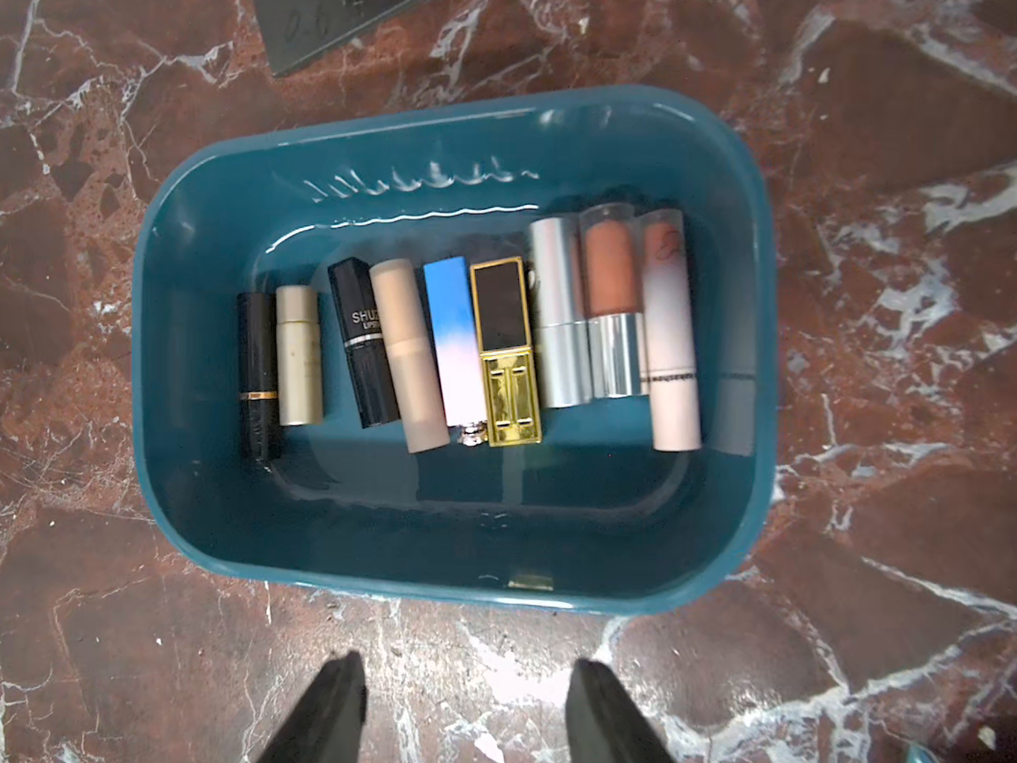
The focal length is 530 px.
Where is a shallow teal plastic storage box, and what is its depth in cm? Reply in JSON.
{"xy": [592, 521], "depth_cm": 23.5}
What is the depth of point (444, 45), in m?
0.262
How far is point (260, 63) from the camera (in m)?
0.288
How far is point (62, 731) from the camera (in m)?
0.322
